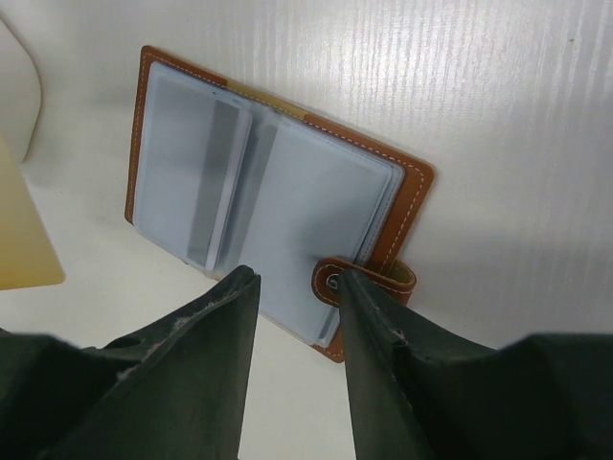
measured depth of the bluish-grey card at column 213, row 182 - 18.2 cm.
point column 302, row 135 z distance from camera - 15.4 cm.
farther from camera (point column 337, row 64 vs point column 379, row 368) - Point column 337, row 64.
